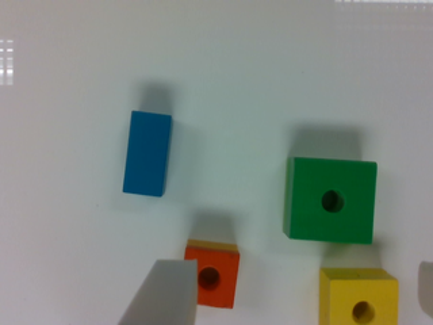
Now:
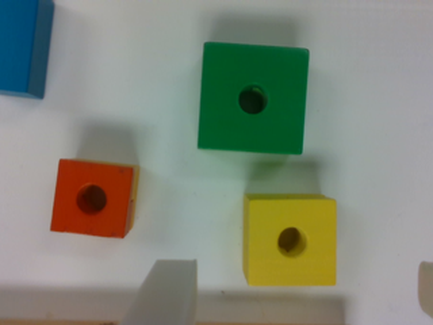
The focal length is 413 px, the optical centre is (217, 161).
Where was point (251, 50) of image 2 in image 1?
[331, 164]
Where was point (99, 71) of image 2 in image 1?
[206, 171]
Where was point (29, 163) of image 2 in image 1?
[153, 242]
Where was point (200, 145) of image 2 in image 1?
[292, 236]
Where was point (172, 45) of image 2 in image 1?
[263, 150]
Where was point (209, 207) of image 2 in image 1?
[291, 278]
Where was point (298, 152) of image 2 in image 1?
[369, 242]
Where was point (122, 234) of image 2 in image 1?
[231, 305]
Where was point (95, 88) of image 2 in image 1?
[203, 184]
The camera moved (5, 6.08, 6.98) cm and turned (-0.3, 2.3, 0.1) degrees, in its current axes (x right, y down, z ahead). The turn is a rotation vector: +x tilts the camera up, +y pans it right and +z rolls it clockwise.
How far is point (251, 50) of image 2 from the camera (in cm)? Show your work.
Match in image 1: (331, 164)
Lens distortion: small
Corrected for the turn = (331, 164) rotated by (0.3, -2.3, -0.1) degrees = (313, 162)
Parallax in y = 162 - 50 = 112 px
Pixels from centre = 162 - 161 = 1 px
Depth = (focal length * move down - pixels from centre * move ahead) / parallax = (413 * 6.08 - 1 * 6.98) / 112 = (2511.04 - 6.98) / 112 = 2504.06 / 112 = 22.4 cm
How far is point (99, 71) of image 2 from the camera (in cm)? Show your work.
Match in image 1: (206, 171)
Lens distortion: small
Corrected for the turn = (206, 171) rotated by (0.3, -2.3, -0.1) degrees = (189, 169)
Parallax in y = 169 - 71 = 98 px
Pixels from centre = 169 - 161 = 8 px
Depth = (focal length * move down - pixels from centre * move ahead) / parallax = (413 * 6.08 - 8 * 6.98) / 98 = (2511.04 - 55.84) / 98 = 2455.2 / 98 = 25.1 cm
